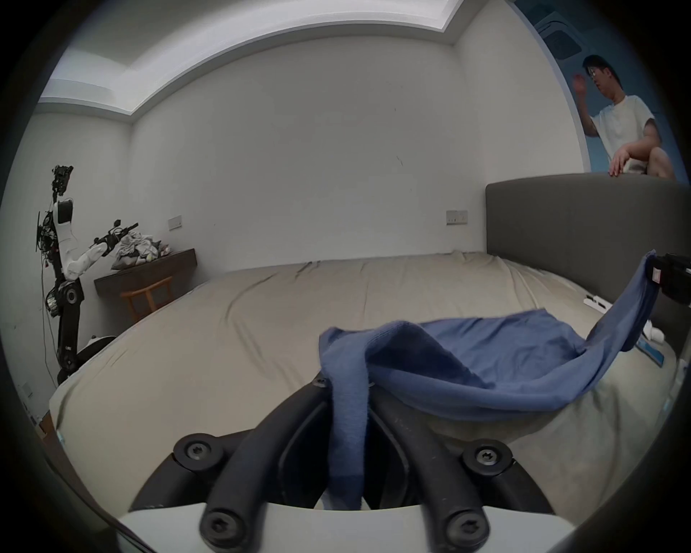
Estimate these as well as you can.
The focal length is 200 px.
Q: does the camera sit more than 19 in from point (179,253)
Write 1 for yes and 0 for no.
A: 1
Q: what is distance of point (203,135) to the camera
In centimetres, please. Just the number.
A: 108.0
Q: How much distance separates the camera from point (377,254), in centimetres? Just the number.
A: 135.4
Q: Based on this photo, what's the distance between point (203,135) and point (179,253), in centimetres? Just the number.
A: 93.9
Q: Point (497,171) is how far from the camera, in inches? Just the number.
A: 40.5
